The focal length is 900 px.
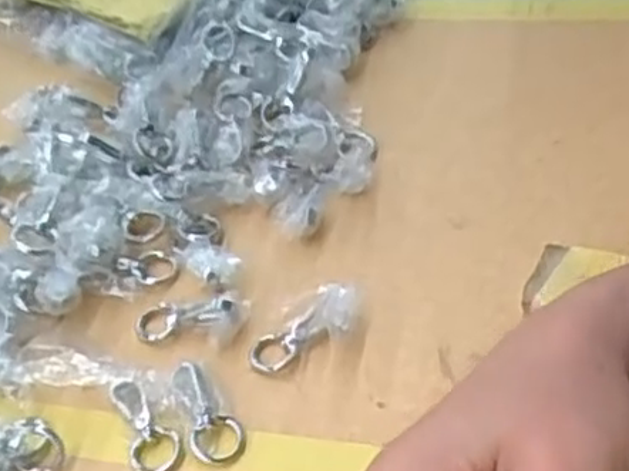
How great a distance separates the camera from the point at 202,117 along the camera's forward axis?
504 millimetres

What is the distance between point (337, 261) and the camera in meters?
0.450

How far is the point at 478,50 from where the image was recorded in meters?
0.557

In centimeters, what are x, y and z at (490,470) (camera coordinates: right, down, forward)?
(4.7, 6.3, 23.3)

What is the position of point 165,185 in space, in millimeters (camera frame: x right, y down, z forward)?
(-75, -25, 478)

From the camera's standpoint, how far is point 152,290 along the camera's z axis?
449mm

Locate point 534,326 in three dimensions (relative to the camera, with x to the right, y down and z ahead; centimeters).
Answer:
(6.7, 2.8, 26.9)

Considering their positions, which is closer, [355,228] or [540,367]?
[540,367]

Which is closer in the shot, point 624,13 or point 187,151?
point 187,151

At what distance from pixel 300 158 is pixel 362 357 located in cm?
12.9

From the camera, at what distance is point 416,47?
1.862 ft

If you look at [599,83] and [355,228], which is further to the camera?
[599,83]

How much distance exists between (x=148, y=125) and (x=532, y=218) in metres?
0.210

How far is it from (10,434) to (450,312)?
197mm

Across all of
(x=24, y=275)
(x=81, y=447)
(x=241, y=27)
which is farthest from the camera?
(x=241, y=27)

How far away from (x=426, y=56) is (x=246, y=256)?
7.26 inches

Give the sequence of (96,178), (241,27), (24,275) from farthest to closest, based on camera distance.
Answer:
1. (241,27)
2. (96,178)
3. (24,275)

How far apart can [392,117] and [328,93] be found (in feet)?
0.130

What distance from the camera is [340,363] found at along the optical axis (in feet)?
1.340

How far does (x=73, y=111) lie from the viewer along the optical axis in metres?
0.533

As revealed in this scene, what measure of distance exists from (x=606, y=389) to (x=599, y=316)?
0.114 ft

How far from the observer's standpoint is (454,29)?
57.2cm

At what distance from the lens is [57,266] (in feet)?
1.467
